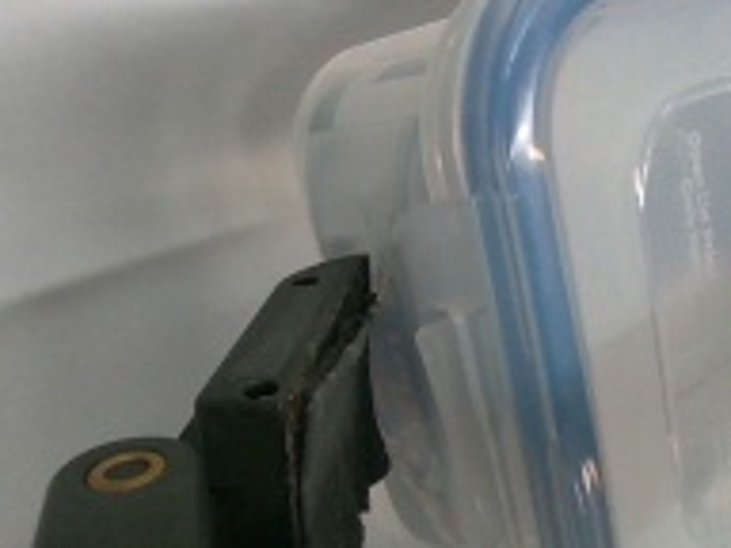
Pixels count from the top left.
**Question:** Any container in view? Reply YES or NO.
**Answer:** YES.

